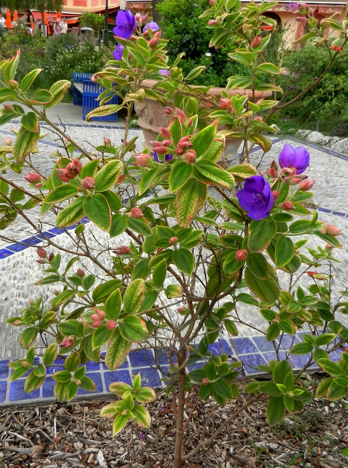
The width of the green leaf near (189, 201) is 0.05 m.
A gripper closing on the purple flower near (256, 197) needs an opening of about 0.07 m.
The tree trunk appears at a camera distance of 1.51 m.
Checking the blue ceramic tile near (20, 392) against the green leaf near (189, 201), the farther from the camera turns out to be the blue ceramic tile.
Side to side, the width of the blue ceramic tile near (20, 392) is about 0.08 m.
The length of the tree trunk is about 0.28 m.
